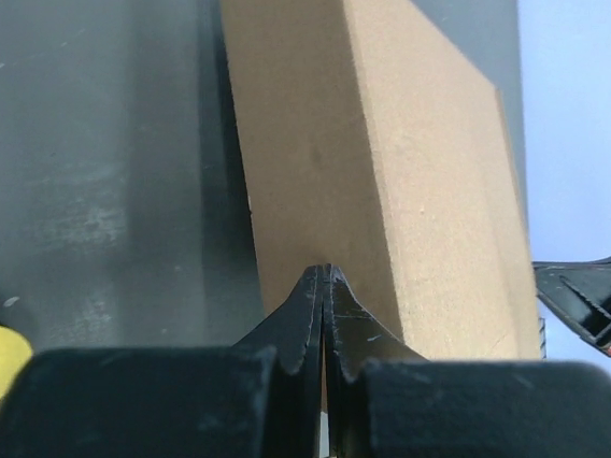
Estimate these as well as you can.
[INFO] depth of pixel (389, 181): 6.3 in
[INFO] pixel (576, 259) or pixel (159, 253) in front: pixel (159, 253)
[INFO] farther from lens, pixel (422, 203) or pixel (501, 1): pixel (501, 1)
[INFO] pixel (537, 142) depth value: 27.2 in
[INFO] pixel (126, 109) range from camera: 6.9 in
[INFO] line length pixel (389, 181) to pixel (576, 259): 26.6 in
